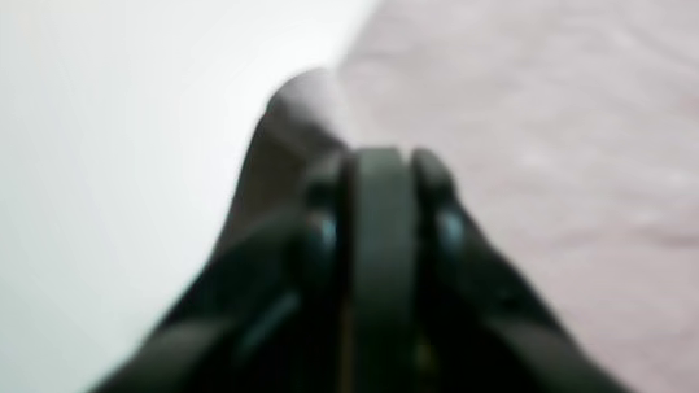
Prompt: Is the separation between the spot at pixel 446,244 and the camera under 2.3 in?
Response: nope

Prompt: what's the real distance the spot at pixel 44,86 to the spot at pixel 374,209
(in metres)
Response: Estimated: 0.145 m.

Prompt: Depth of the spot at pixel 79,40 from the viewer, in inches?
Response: Somewhere near 8.6 in.

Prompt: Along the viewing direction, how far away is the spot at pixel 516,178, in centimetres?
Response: Depth: 23.0 cm.

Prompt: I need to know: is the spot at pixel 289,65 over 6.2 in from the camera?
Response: yep

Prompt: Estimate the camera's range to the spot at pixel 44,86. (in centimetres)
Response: The spot at pixel 44,86 sits about 21.1 cm away.

